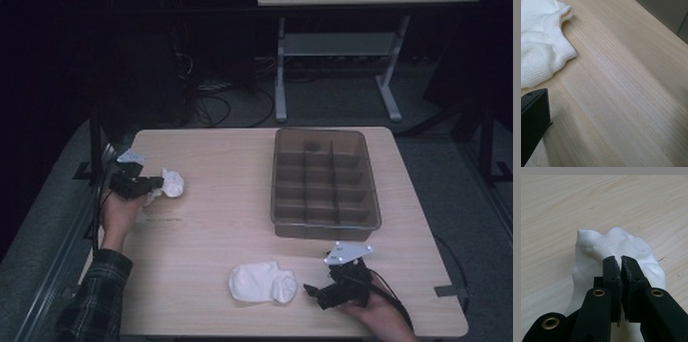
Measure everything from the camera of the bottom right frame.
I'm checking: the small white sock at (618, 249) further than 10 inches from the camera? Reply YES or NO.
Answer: NO
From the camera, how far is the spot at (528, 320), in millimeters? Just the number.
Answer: 144
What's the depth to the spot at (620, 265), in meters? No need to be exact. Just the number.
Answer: 0.11
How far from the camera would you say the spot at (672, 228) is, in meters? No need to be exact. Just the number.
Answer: 0.21
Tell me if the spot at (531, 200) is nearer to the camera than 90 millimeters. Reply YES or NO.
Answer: NO
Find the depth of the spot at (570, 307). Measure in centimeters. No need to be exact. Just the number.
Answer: 14
